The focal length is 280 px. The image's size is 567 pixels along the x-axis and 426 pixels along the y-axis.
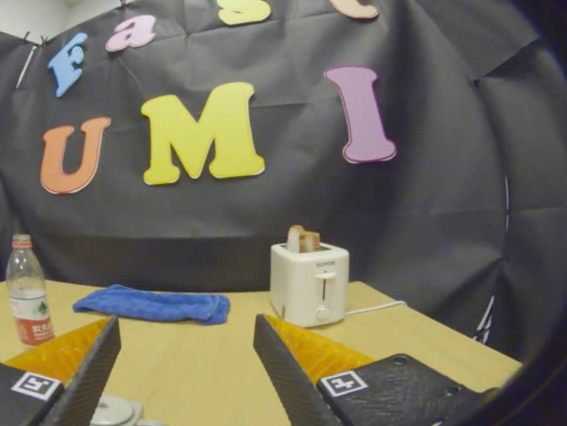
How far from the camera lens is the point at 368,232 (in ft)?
2.496

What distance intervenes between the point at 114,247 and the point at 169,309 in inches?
14.24

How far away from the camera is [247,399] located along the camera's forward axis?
0.279 metres

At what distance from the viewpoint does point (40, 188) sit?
75.1cm

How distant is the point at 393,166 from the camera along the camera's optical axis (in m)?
0.746

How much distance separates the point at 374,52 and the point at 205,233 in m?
0.836

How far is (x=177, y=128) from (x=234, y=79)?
249mm

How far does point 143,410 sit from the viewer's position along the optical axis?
218 millimetres

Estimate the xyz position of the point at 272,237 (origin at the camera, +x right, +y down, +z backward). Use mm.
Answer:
(-29, 71, -749)

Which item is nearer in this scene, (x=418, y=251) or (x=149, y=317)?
(x=149, y=317)

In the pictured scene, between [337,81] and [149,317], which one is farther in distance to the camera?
[337,81]

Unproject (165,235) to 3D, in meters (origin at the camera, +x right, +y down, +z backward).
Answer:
(-0.333, 0.072, -0.741)

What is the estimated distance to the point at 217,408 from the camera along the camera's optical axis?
25.1 centimetres

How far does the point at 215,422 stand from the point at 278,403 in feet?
0.271

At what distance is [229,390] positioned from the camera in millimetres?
295

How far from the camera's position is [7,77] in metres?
0.714

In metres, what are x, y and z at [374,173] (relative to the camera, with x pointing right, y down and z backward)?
(0.262, -0.120, -0.749)

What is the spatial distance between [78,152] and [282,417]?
104.6cm

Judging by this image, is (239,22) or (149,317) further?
(239,22)

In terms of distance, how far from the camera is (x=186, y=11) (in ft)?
2.518

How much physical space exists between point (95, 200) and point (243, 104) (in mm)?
587
